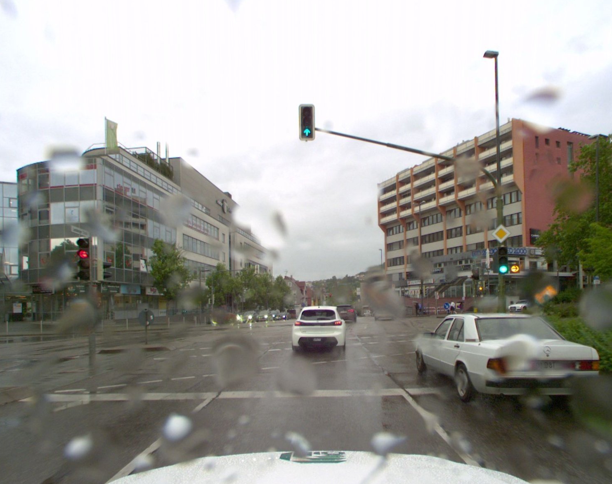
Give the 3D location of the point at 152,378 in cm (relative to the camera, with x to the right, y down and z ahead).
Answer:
(-325, 285, 817)

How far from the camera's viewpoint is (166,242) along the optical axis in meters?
53.0

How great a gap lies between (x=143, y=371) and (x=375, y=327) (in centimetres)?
1654

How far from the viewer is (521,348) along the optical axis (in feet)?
16.5

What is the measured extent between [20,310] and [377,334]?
1792 inches

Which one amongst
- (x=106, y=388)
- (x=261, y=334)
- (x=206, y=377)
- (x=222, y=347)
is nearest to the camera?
(x=106, y=388)

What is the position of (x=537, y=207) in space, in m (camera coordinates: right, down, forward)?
(37.67, -5.28, 66.48)

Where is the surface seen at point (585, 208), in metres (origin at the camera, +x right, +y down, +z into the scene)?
(23.33, -2.59, 34.07)

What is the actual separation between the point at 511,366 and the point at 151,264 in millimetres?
43703

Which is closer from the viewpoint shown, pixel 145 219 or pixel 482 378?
pixel 482 378

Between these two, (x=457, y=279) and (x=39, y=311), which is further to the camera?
(x=457, y=279)

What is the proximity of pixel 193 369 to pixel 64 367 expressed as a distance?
3.42 m

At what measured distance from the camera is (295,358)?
37.3 feet

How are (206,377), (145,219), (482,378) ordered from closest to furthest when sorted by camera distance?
(482,378) → (206,377) → (145,219)

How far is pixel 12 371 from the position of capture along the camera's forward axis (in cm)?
957

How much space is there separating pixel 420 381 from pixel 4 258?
5397 cm

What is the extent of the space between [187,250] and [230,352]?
163ft

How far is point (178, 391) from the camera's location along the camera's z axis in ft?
22.5

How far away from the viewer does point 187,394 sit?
656 cm

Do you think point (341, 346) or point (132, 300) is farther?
point (132, 300)

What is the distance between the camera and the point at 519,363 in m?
4.97

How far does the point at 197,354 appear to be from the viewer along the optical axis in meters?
12.1

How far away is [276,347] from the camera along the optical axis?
1387 centimetres
